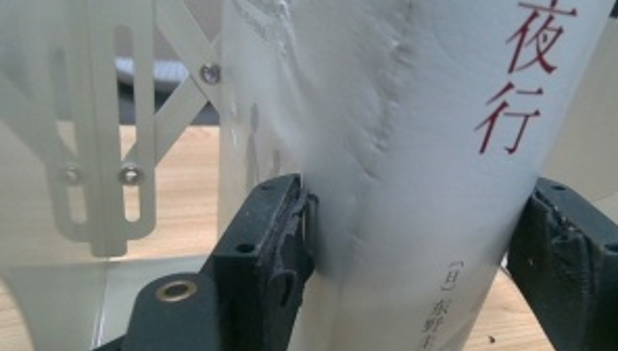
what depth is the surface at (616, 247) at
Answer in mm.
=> 68 mm.
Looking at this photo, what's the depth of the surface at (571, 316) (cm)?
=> I'd estimate 7.3 cm.
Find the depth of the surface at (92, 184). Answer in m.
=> Looks like 0.205 m.
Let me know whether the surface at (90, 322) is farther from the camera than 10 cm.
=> yep
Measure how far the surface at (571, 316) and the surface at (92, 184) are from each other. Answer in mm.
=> 191 mm
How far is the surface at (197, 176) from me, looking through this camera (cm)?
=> Approximately 32.3 cm.
